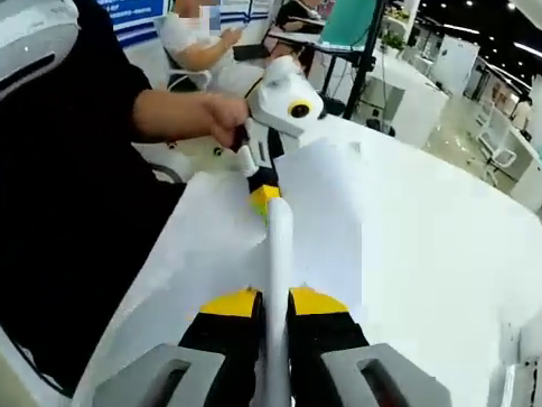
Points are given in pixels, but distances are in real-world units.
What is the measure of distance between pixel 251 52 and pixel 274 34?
654 mm

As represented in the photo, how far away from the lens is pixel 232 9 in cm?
212.3

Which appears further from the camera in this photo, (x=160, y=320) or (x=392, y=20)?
(x=392, y=20)

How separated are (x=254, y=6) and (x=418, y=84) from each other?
271.1 cm

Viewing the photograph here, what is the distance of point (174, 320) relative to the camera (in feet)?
0.66

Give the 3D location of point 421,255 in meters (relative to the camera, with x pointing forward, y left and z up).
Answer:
(0.304, -0.230, -0.084)

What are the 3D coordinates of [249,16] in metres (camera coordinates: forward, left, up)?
(2.606, 0.326, 2.679)

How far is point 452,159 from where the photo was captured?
234.4cm

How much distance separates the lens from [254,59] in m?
1.26

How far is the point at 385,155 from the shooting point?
1.563ft

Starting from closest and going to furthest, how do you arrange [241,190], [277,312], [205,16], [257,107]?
[277,312] < [257,107] < [241,190] < [205,16]

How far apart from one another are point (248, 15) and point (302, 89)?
135.57 inches

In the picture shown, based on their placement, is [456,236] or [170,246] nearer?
[170,246]

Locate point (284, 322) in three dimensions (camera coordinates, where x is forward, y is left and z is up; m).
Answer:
(0.091, -0.006, -0.050)

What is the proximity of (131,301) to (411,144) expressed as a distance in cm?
222.6

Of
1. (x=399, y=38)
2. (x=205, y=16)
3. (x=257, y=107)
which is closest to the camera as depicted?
(x=257, y=107)

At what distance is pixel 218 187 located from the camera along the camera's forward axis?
0.33m

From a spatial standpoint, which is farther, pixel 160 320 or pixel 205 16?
pixel 205 16

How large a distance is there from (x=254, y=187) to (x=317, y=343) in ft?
0.65

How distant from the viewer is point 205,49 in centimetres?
103.1

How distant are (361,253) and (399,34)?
3349mm

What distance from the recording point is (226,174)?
13.87 inches

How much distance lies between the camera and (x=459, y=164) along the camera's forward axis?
7.573ft
